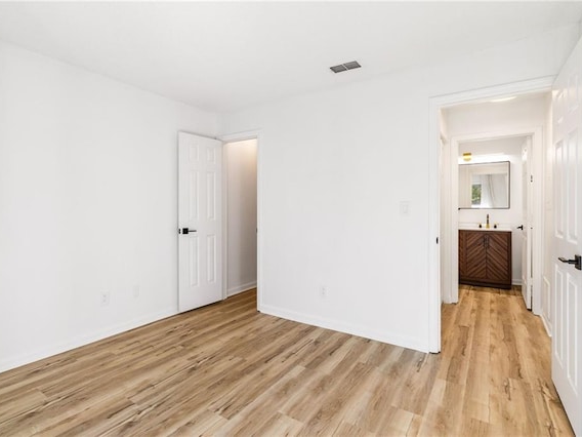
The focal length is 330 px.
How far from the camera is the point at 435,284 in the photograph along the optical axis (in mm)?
2865

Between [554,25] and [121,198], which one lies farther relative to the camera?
[121,198]

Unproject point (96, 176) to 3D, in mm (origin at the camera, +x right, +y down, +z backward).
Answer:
(-1815, -388, -3020)

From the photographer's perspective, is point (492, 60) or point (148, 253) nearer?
point (492, 60)

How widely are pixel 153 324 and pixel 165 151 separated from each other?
1.89 meters

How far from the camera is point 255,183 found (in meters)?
5.18

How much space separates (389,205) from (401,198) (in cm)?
12

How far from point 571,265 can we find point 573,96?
3.00ft

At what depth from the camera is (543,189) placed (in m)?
3.72

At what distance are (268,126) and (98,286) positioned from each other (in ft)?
7.98

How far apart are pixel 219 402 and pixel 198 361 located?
0.62m

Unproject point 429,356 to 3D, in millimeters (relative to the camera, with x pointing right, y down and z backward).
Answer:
(1153, 1146, -2776)

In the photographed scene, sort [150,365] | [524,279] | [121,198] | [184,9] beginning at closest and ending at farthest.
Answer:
[184,9], [150,365], [121,198], [524,279]

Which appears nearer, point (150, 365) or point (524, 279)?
point (150, 365)

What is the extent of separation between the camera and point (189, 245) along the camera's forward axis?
3845 mm

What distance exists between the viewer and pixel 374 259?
316 centimetres

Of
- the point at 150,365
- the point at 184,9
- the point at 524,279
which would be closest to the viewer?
the point at 184,9

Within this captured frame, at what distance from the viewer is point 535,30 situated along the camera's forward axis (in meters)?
2.35

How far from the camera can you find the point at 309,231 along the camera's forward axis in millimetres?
3563

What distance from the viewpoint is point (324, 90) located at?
3.41m

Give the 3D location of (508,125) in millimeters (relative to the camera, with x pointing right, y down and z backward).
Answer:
(2479, -1057, -3834)

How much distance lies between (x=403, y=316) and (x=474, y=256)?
2757 mm

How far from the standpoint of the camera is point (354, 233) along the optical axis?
327cm
